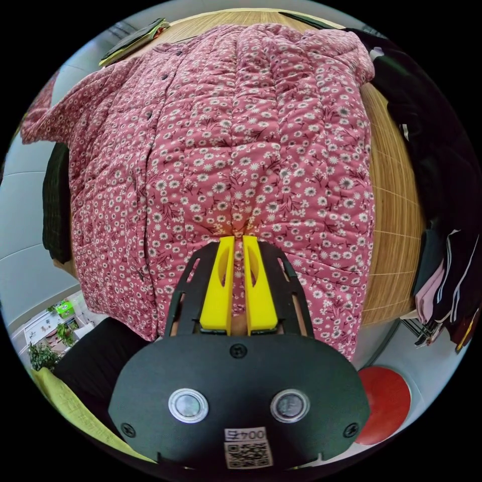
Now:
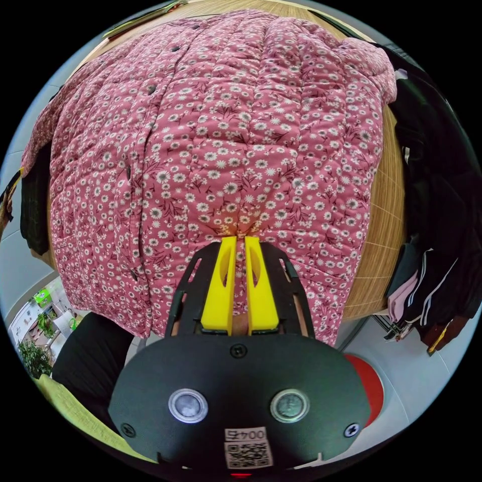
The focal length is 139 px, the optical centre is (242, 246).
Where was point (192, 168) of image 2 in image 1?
[184, 175]
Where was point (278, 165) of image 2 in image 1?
[261, 159]
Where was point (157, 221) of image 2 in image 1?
[158, 224]
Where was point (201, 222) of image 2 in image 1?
[195, 222]
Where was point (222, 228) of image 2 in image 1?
[215, 227]
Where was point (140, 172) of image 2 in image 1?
[143, 183]
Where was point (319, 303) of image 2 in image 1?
[329, 303]
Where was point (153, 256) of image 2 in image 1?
[156, 257]
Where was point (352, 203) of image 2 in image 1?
[346, 182]
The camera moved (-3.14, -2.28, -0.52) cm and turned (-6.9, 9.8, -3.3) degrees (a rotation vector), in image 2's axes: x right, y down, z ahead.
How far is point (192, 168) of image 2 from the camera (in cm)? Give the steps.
Match in image 1: (184, 175)
Lens distortion: too large to triangulate
Depth by eye: about 11.3 cm
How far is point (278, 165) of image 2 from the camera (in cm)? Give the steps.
Match in image 1: (261, 159)
Lens distortion: too large to triangulate
Depth by eye: about 11.8 cm
